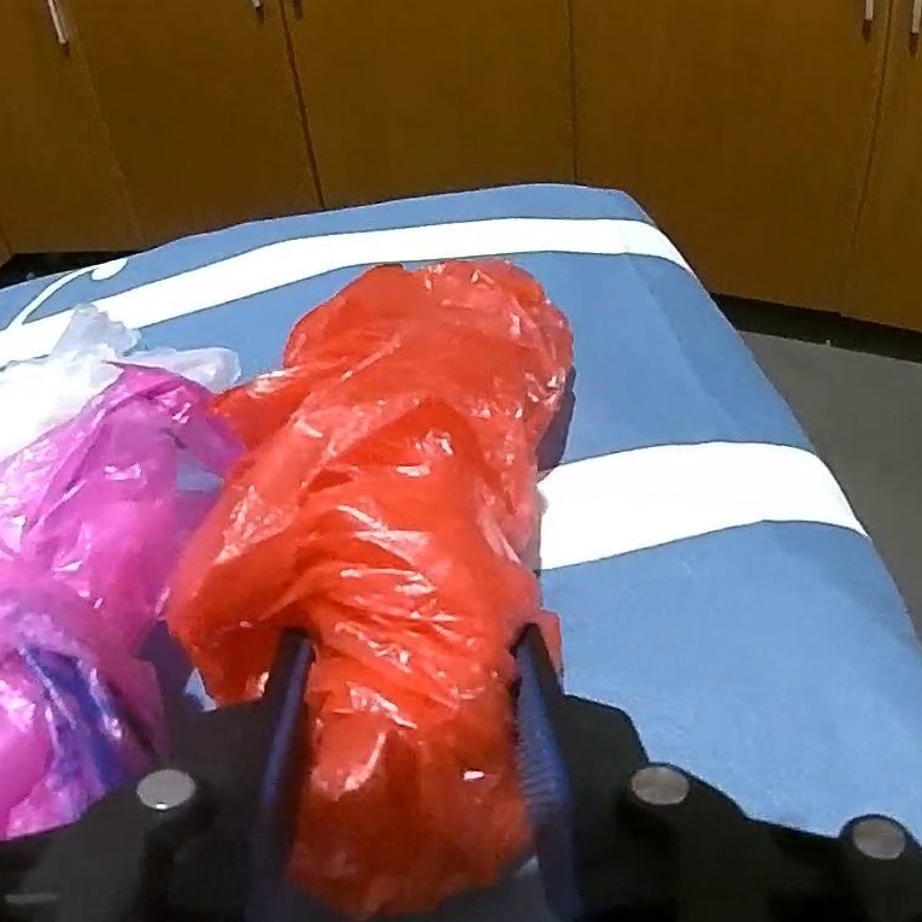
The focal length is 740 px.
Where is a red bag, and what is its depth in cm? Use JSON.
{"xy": [373, 522], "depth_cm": 10.6}
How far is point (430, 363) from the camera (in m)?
0.13
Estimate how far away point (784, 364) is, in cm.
92.3
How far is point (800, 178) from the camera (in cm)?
77.3
